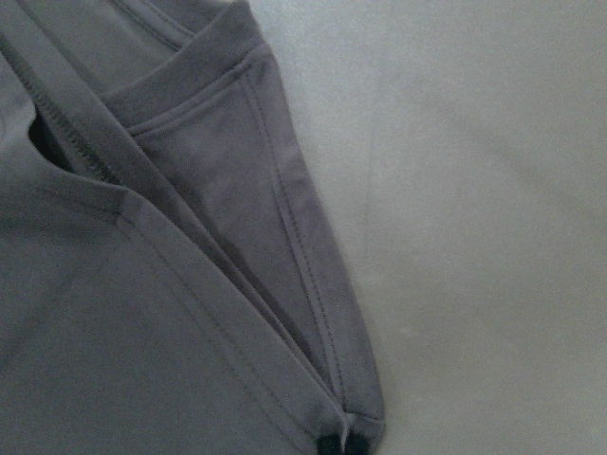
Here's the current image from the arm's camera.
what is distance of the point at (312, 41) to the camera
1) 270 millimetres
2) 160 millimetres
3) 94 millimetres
2

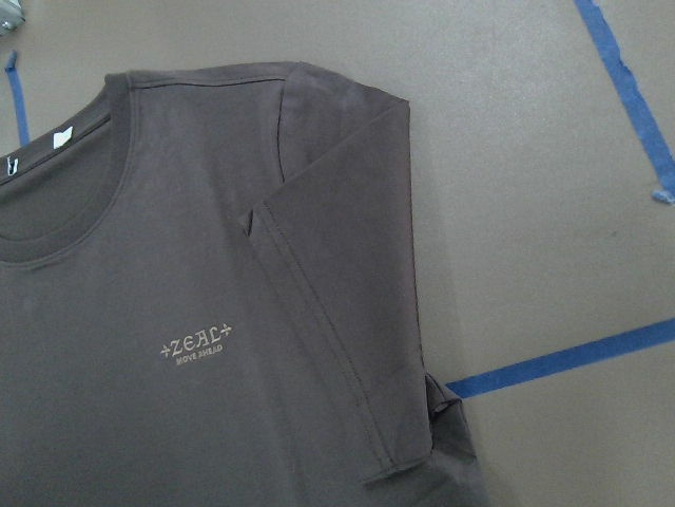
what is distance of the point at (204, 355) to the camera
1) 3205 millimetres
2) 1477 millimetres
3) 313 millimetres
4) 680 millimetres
3

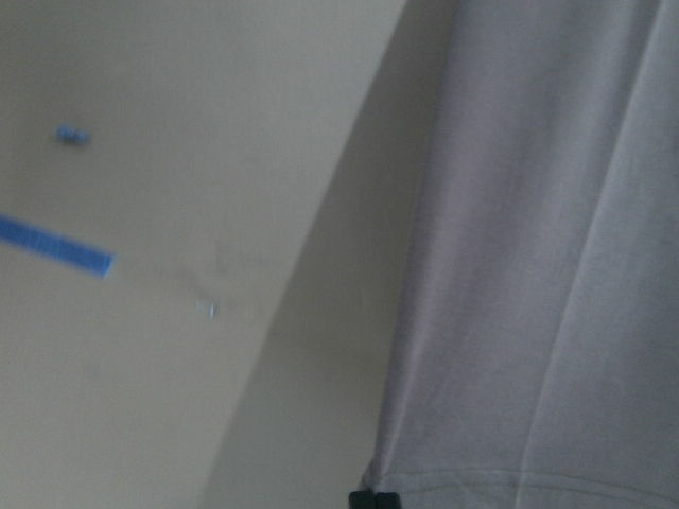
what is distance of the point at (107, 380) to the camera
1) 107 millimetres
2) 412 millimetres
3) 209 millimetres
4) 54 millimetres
3

